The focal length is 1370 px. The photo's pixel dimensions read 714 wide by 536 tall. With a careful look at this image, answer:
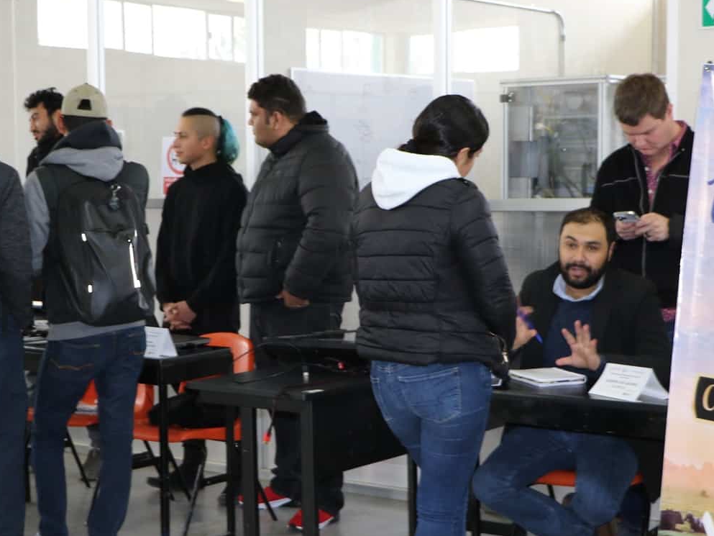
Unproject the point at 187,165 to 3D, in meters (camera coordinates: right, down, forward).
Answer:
(-0.65, -0.39, 5.25)

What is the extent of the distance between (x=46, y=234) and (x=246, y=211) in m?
1.02

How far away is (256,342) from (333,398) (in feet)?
3.77

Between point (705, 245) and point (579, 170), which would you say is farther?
point (579, 170)

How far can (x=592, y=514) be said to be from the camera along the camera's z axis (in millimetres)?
3877

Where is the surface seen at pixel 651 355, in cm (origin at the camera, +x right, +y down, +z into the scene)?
(82, 24, 385)

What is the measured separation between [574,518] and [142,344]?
4.66ft

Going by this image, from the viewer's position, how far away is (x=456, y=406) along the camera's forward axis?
128 inches

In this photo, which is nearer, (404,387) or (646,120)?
(404,387)

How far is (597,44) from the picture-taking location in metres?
9.79

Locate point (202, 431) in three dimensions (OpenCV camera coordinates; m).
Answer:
(-0.52, 0.55, 4.61)

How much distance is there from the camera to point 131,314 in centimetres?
413

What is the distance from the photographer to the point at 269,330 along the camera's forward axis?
493 centimetres

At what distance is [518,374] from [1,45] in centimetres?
378

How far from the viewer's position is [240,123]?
5.88m

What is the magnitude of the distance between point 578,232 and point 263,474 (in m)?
2.17

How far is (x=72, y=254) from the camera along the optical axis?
4.05 metres

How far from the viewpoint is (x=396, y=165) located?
3.23 metres

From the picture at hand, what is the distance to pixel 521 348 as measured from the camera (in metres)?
4.02

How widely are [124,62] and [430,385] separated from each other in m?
3.44

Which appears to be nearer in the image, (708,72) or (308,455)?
(708,72)

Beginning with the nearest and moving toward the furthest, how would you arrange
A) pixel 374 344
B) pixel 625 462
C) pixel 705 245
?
1. pixel 705 245
2. pixel 374 344
3. pixel 625 462

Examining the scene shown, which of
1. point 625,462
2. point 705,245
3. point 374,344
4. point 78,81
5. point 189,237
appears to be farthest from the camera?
point 78,81
